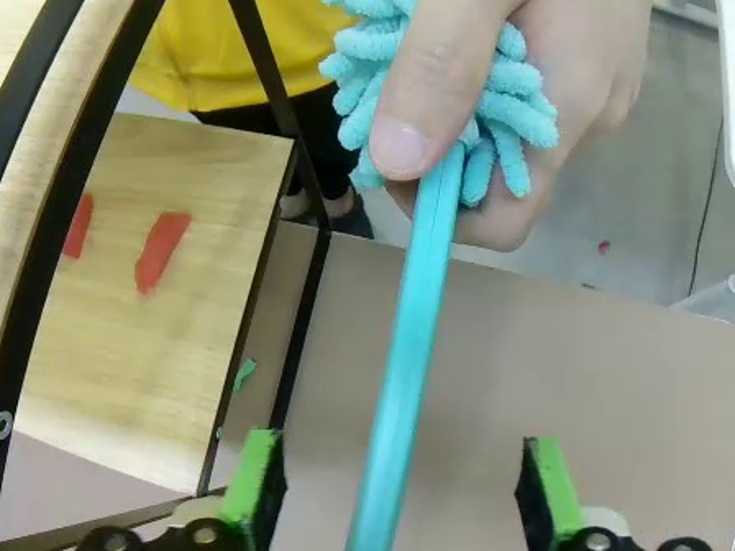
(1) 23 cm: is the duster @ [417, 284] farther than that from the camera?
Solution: no
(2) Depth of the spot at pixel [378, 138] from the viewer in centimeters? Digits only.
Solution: 13.5
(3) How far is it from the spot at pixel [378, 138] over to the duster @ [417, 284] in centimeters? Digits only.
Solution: 3.7
